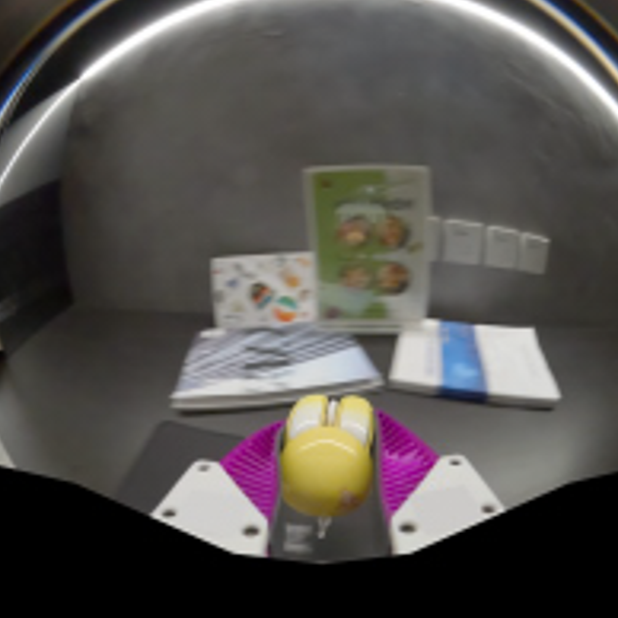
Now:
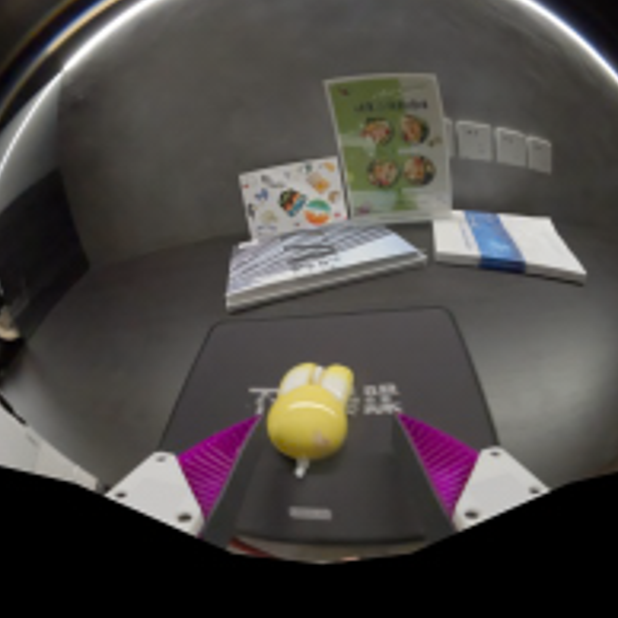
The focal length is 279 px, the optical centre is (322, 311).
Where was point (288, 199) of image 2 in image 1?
[257, 292]
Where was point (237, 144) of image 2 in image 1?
[216, 223]
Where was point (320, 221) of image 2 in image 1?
[286, 319]
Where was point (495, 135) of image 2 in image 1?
[486, 234]
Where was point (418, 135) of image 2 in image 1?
[398, 239]
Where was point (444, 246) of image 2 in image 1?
[403, 373]
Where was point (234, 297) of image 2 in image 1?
[179, 400]
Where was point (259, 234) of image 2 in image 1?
[225, 323]
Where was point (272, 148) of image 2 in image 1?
[249, 233]
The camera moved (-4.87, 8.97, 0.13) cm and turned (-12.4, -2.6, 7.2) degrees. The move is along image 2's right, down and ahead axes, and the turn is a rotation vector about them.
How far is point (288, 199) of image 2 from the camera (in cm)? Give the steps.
Same point in image 1: (257, 292)
Lens distortion: too large to triangulate
Estimated depth: about 55.5 cm
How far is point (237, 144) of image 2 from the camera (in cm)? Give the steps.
Same point in image 1: (216, 223)
Lens distortion: too large to triangulate
Estimated depth: about 52.4 cm
